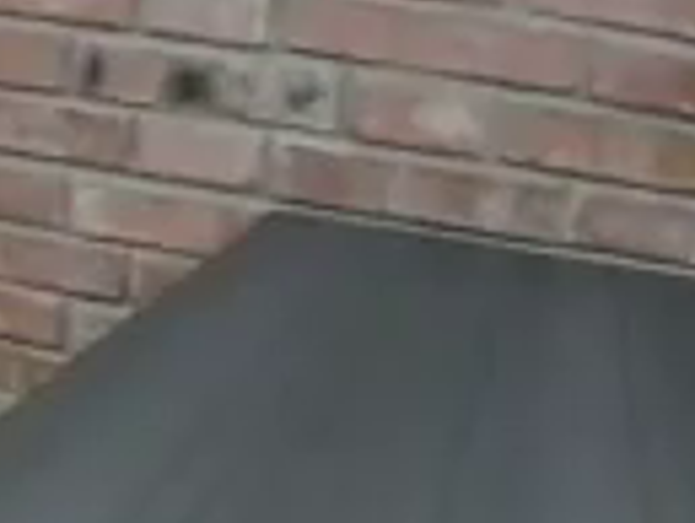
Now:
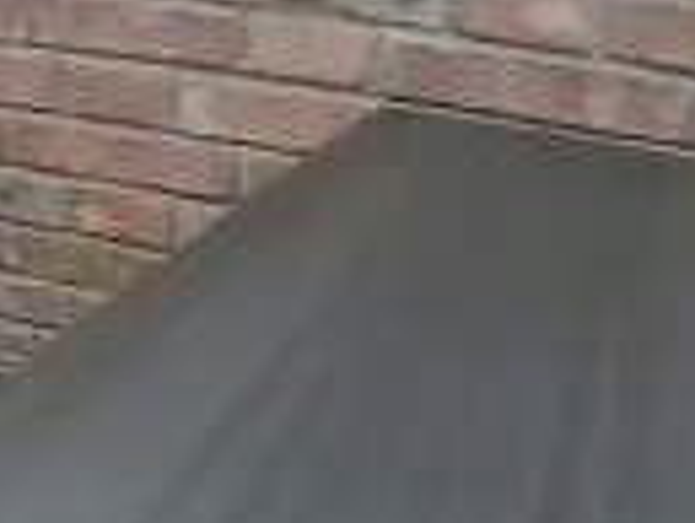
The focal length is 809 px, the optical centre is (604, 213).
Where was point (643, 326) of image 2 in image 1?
[513, 459]
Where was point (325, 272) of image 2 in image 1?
[194, 406]
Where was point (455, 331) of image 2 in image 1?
[319, 471]
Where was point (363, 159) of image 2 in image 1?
[247, 272]
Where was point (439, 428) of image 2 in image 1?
out of view
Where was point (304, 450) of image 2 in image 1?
out of view
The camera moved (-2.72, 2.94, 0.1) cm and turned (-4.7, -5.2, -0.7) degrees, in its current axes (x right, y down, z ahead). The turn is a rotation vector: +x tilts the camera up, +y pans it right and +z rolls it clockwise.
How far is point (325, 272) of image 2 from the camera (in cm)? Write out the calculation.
Same point in image 1: (194, 406)
Lens distortion: too large to triangulate
Depth by eye ≈ 36.0 cm
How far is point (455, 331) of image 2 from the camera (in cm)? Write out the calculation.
Same point in image 1: (319, 471)
Lens distortion: too large to triangulate
Depth by eye ≈ 33.2 cm
